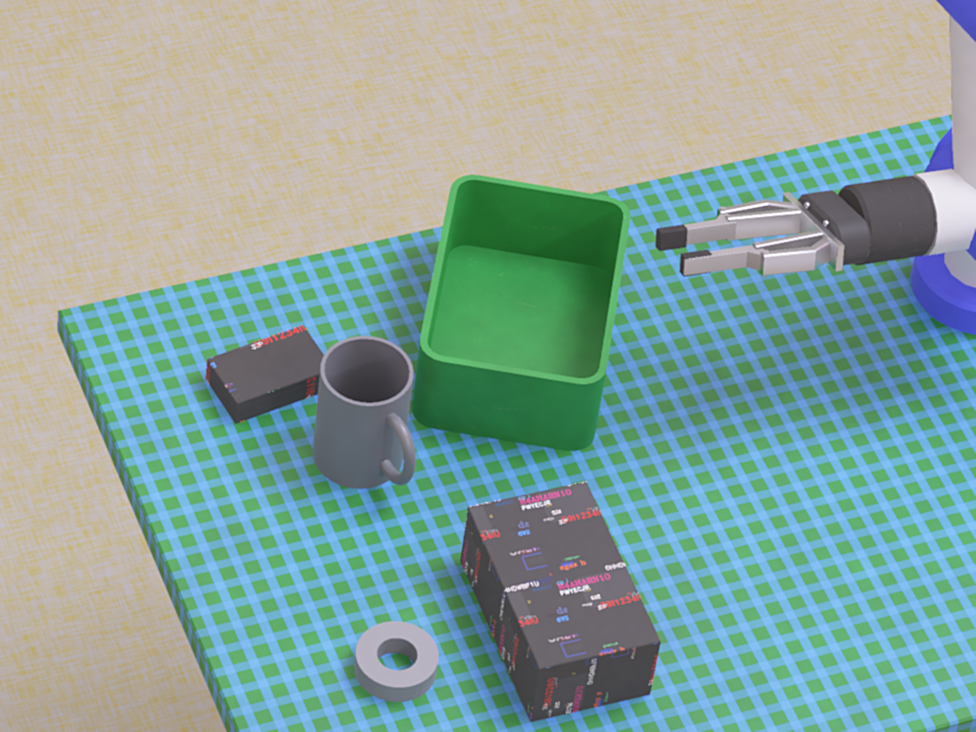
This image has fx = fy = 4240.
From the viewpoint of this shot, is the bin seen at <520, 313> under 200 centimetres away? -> nope
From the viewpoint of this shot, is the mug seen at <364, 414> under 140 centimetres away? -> nope
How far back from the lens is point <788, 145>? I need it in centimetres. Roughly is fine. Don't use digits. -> four hundred sixty-seven centimetres
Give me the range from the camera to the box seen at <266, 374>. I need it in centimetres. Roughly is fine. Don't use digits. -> three hundred forty-seven centimetres
